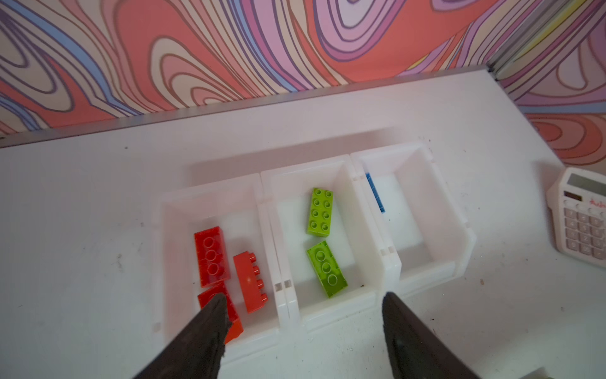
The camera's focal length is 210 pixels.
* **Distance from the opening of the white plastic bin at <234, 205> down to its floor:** 0.076 m
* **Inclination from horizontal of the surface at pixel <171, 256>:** 86 deg
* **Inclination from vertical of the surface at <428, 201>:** 3 deg
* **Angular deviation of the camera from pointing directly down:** 24 deg
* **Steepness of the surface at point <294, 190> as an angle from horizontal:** 86 deg
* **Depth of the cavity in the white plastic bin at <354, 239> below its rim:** 0.076 m
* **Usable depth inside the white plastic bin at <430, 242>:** 0.076 m
